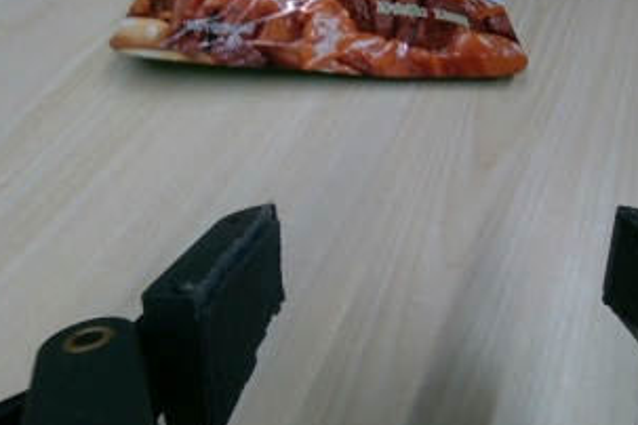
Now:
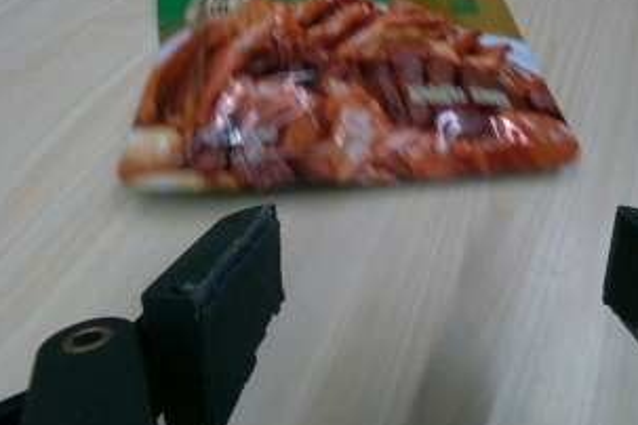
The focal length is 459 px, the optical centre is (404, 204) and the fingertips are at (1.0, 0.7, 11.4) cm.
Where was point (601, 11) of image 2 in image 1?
out of view
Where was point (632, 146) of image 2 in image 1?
[612, 105]
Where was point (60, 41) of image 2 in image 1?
out of view
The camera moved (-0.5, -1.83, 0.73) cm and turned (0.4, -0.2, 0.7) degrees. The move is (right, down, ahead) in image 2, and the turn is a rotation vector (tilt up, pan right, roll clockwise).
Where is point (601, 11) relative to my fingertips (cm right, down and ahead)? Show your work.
Match in image 1: out of view, so can't triangulate
Estimated depth ≈ 23.9 cm
Right of the camera ≈ 10.3 cm
Down from the camera ≈ -10.2 cm
From the fingertips = (right, down, depth) - fingertips = (10.3, -10.2, 23.9) - (1.0, 0.7, 11.4) = (9.3, -10.9, 12.5) cm
Between the fingers? no
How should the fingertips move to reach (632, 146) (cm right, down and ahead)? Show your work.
Match in image 1: (612, 105)
Lens distortion: small
Without the rotation = (612, 105) rotated by (-0.4, 0.2, -0.7) degrees = (612, 106)
Parallax in y = 106 - 146 = -40 px
Pixels from centre = 106 - 204 = -98 px
Depth = (focal length · move down - pixels from centre · move ahead) / parallax = (459 · (-1.83) - (-98) · 0.73) / (-40) = (-839.97 - (-71.54)) / (-40) = -768.43 / (-40) = 19.2 cm
Right of the camera = (x - centre x) · depth / focal length = (632 - 404) · 19.2 / 459 = 9.5 cm
Down from the camera = (y - centre y) · depth / focal length = (146 - 204) · 19.2 / 459 = -2.4 cm
From the fingertips = (right, down, depth) - fingertips = (9.5, -2.4, 19.2) - (1.0, 0.7, 11.4) = (8.5, -3.1, 7.8) cm
Between the fingers? no
